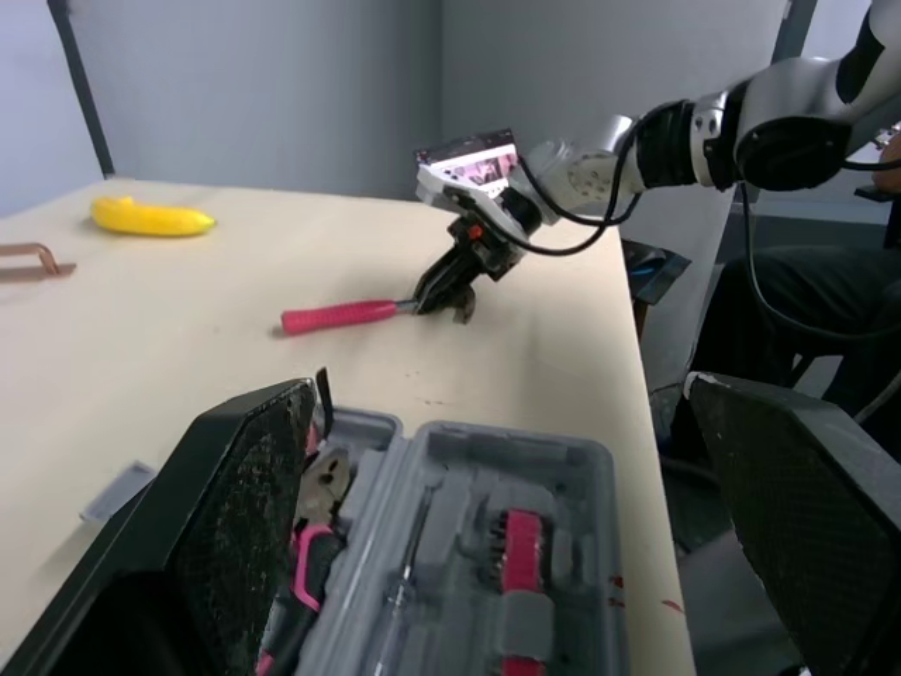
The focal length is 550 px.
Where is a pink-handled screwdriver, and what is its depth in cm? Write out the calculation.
Position in the image: (368, 310)
Edges: (281, 324), (415, 306)
Size in the image = √((415 - 281)² + (324 - 306)²) = 135 px
Real size ≈ 11.6 cm
Depth = focal length · real size / size in the image = 550 · 11.6 / 135 = 47.3 cm
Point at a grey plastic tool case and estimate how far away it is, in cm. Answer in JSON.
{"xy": [486, 471], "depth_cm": 32.0}
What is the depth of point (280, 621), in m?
0.234
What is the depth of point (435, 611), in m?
0.248
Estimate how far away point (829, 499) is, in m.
0.066
